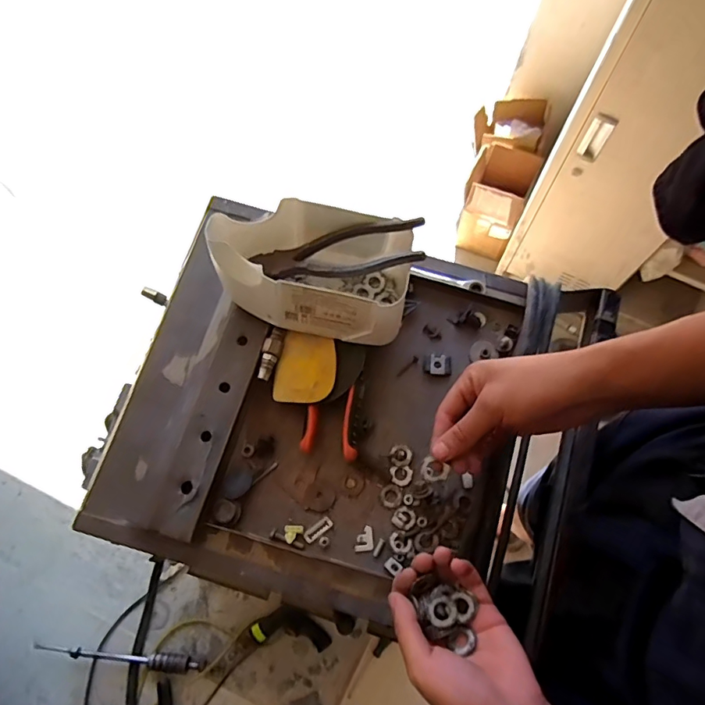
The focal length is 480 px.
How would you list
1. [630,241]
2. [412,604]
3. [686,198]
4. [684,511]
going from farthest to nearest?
[630,241] > [686,198] > [412,604] > [684,511]

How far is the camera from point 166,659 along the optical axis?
1152mm

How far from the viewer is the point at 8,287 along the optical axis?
207.1cm

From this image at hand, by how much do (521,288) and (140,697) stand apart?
1.33 m

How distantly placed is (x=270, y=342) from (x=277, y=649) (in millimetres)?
1033

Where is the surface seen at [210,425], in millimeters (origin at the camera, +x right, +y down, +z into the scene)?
(-134, 73, 458)

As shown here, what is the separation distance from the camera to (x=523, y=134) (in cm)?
153.4

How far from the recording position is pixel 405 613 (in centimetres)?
34.1

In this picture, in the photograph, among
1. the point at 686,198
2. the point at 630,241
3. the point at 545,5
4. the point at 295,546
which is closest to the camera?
the point at 295,546

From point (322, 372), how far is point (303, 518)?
143 millimetres

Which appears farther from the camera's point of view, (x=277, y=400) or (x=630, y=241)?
(x=630, y=241)

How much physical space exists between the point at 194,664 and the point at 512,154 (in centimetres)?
166.1

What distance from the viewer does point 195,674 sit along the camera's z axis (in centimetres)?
113.7

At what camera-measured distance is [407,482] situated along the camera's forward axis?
1.509ft

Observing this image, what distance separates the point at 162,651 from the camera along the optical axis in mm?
1165

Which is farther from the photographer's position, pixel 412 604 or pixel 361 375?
pixel 361 375

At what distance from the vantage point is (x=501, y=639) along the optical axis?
1.073 feet

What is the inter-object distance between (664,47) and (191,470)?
38.87 inches

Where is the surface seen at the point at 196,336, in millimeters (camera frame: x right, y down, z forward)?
(-164, -13, 524)

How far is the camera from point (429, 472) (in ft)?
1.22

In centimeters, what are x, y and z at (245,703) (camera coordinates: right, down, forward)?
(-27.2, 89.0, 111.5)

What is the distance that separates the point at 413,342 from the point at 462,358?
0.06 meters

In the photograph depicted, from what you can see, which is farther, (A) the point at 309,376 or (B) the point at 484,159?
(B) the point at 484,159
